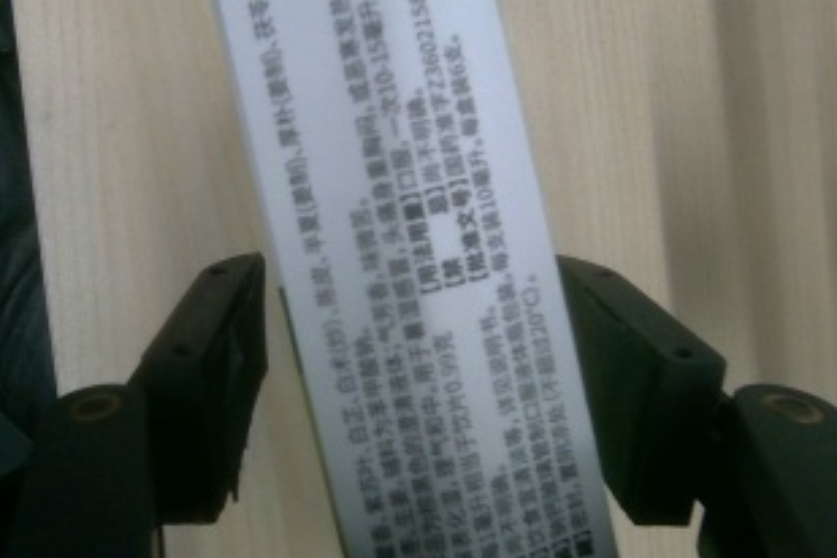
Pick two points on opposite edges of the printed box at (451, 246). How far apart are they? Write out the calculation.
Physical size ≈ 2.7 cm
Edge pixels: (284, 287), (547, 224)
Size in the image = √((547 − 284)² + (287 − 224)²) = 270 px
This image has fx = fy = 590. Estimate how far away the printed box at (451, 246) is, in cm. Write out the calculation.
Depth = focal length × physical size / size in the image = 590 × 2.7 / 270 = 5.9 cm
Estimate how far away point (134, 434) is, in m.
0.060
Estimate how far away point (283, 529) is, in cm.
15.3
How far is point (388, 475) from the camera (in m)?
0.058
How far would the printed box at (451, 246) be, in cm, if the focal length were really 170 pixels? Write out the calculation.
Depth = focal length × physical size / size in the image = 170 × 2.7 / 270 = 1.7 cm
